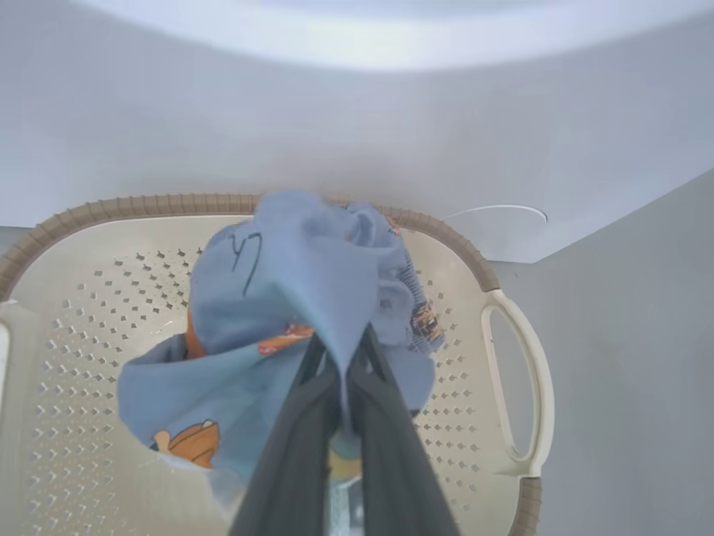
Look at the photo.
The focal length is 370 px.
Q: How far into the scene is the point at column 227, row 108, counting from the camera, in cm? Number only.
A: 15
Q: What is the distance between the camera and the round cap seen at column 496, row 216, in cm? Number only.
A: 28
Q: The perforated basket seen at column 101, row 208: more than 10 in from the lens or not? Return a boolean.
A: False
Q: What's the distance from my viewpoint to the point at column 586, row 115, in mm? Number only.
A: 172
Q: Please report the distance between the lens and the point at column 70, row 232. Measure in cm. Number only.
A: 18
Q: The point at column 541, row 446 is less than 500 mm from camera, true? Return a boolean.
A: True
